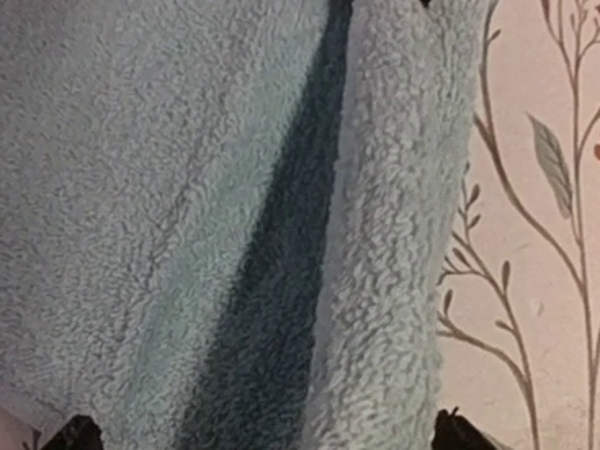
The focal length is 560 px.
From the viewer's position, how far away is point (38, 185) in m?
0.124

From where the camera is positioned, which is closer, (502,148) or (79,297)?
(79,297)

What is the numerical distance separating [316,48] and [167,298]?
0.223 ft

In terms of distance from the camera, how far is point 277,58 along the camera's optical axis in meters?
0.130

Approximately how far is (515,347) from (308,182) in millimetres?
64

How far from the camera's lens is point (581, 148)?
0.138 m

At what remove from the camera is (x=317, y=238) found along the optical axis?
0.120 meters

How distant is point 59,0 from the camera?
0.137 metres

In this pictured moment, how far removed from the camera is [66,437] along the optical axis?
8.3 cm

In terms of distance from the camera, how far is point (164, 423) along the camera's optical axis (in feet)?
0.362

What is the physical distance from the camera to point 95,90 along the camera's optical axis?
130mm

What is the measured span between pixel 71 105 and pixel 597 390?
150mm

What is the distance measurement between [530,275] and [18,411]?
127 mm

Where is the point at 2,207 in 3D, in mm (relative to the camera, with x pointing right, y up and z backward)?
(-73, 3, -123)

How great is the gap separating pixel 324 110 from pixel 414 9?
3.2 cm

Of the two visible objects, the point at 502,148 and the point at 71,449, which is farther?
the point at 502,148

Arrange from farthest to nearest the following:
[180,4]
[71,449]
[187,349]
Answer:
[180,4] > [187,349] > [71,449]

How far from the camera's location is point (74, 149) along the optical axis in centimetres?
12.6

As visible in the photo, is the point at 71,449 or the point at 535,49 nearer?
the point at 71,449

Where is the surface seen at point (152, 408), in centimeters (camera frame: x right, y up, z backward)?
(-3.0, -3.9, -11.1)

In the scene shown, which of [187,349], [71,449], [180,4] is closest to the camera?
[71,449]

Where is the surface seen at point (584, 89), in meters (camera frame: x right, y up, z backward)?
(0.082, 0.037, -0.142)
